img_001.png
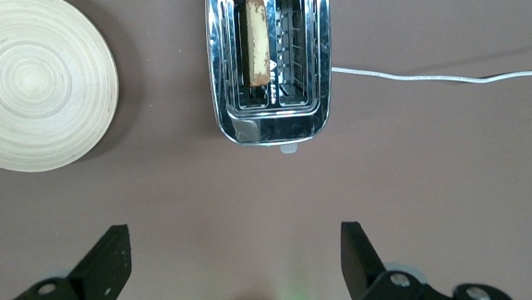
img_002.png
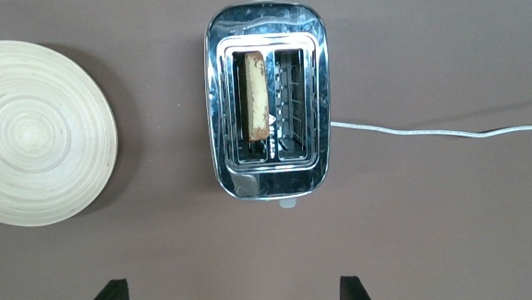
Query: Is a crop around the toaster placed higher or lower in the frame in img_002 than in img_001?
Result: lower
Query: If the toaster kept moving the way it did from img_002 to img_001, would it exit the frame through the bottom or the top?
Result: the top
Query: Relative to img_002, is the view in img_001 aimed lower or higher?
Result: lower
